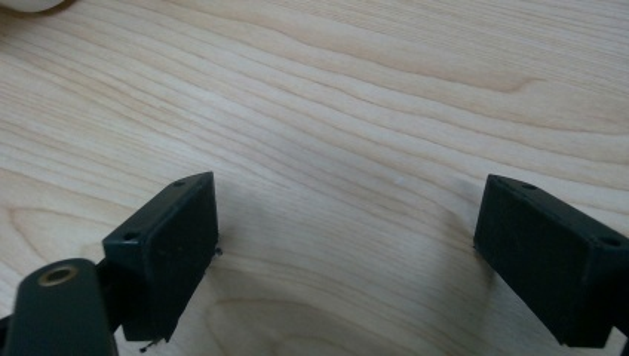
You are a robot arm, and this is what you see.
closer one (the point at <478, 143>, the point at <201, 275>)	point at <201, 275>
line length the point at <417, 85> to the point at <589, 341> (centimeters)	10
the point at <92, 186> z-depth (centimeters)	11
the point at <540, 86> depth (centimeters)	13
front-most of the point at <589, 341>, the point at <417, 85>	point at <589, 341>
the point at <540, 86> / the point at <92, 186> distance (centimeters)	18
